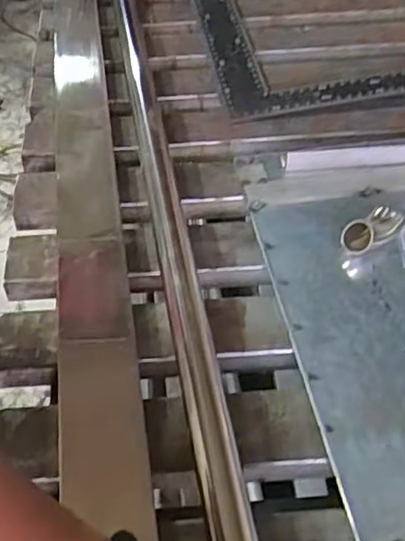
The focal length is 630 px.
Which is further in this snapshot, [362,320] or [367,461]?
[362,320]

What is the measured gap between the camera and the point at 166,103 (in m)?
0.603

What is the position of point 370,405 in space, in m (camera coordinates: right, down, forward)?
(0.102, 0.082, 0.402)

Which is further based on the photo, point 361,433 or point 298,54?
point 298,54

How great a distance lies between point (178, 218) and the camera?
42.7 centimetres

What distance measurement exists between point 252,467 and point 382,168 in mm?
273

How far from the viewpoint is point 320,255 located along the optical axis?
1.560 feet

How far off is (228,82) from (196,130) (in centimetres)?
7.1

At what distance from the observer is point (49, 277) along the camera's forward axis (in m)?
0.469

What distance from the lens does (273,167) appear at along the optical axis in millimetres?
530

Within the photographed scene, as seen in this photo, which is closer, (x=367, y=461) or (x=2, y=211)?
(x=367, y=461)

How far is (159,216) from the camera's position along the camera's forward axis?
445 millimetres

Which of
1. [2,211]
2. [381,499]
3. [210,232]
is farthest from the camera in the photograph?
[2,211]

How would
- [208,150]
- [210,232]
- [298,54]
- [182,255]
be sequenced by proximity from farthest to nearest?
[298,54] → [208,150] → [210,232] → [182,255]

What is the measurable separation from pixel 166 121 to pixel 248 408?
0.288 meters

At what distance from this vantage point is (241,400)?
405mm

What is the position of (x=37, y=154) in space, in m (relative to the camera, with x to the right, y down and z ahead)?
(-0.148, -0.104, 0.553)

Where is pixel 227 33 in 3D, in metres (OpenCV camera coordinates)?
(0.026, -0.250, 0.654)

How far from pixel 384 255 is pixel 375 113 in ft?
0.555

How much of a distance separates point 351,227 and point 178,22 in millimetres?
347

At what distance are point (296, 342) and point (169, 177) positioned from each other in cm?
14.7

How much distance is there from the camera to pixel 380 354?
42.4cm

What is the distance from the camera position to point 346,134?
57.5 centimetres
